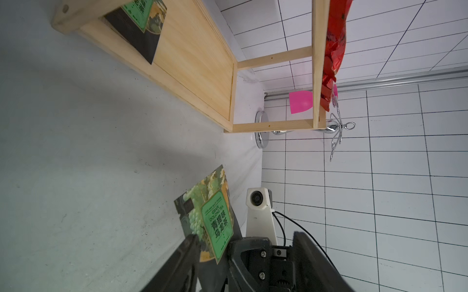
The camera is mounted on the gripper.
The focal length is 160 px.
Looking down the gripper's axis, the fingertips are behind the dark square green-labelled sachet at [215, 212] by 0.049 meters.
The side of the gripper that the dark square green-labelled sachet at [215, 212] is on is the left.
